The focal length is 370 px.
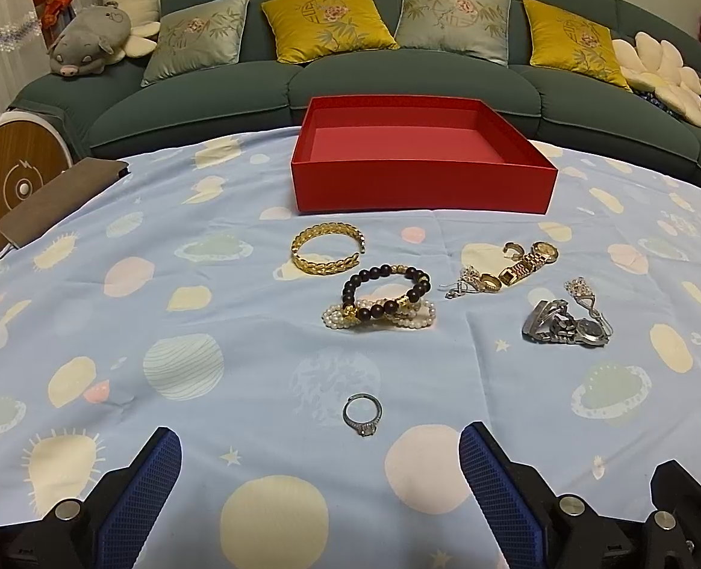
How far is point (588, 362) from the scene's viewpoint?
0.200m

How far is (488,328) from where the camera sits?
225mm

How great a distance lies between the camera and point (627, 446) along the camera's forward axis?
0.506ft

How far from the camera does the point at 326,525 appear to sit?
0.141m

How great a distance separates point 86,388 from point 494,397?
25.4 cm

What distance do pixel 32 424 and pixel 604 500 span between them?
0.353 m

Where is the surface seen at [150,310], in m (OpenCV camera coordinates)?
(-0.146, 0.016, 0.246)

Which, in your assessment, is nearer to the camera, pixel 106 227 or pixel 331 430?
pixel 331 430

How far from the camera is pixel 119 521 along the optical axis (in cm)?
6.1

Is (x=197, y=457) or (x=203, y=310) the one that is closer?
(x=197, y=457)

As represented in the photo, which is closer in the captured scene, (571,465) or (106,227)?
(571,465)

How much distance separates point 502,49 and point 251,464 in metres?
1.454

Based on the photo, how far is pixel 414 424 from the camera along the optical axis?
17.9cm

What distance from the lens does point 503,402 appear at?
18.5 cm

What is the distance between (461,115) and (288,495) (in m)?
0.511

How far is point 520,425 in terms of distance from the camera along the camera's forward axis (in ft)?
0.570

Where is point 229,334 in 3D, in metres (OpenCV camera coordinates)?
(-0.076, 0.030, 0.223)
